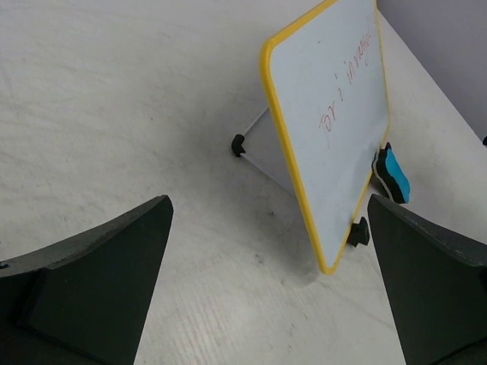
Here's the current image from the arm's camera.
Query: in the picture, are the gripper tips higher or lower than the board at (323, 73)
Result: In the picture, the gripper tips appear lower than the board at (323, 73).
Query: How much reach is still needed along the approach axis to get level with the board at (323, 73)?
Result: It's 0.155 metres.
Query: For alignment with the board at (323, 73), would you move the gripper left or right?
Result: For the board at (323, 73), it's right.
